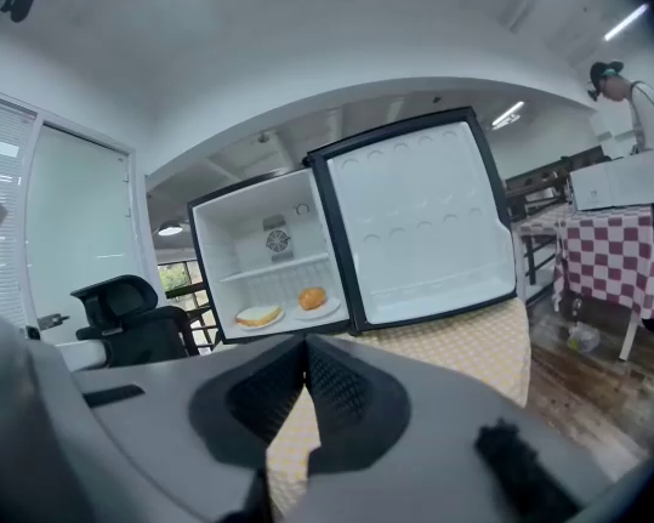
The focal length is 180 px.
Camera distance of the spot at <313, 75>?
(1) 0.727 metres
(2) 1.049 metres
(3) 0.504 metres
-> (2)
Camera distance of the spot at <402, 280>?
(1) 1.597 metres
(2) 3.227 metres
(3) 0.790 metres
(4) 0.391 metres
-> (4)
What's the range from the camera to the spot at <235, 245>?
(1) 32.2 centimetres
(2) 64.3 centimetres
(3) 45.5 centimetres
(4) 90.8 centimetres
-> (2)
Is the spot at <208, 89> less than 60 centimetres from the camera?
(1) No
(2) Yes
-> (1)
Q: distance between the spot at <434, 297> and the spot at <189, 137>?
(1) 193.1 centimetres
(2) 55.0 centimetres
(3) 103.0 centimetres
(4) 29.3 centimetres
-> (1)
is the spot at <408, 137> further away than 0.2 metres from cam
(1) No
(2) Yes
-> (2)
